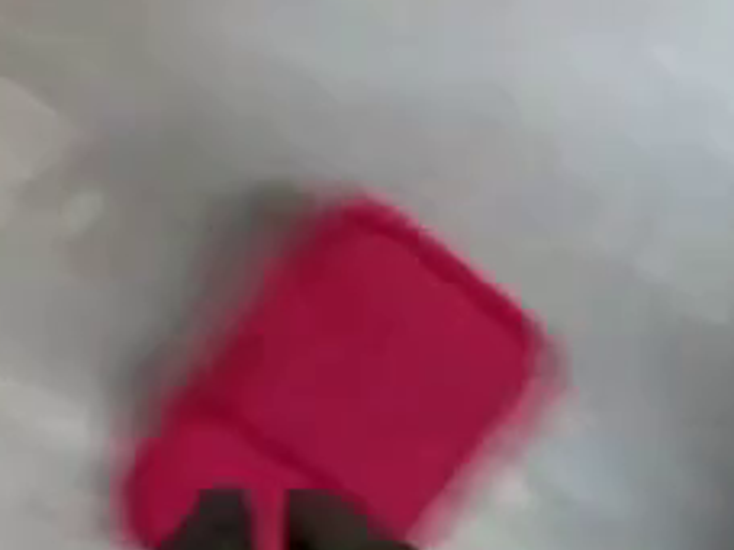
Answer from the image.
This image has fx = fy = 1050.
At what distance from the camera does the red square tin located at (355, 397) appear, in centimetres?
The distance between the lens and the red square tin located at (355, 397) is 17.4 cm.

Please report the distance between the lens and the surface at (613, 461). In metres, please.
The surface at (613, 461) has a depth from the camera of 0.264 m.

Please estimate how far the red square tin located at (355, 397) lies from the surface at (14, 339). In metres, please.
The vector from the red square tin located at (355, 397) to the surface at (14, 339) has a length of 0.097 m.

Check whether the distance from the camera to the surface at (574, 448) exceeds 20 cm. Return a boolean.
True

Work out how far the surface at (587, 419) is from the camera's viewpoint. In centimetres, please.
In this image, the depth of the surface at (587, 419) is roughly 26.2 cm.

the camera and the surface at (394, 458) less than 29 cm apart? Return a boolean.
True

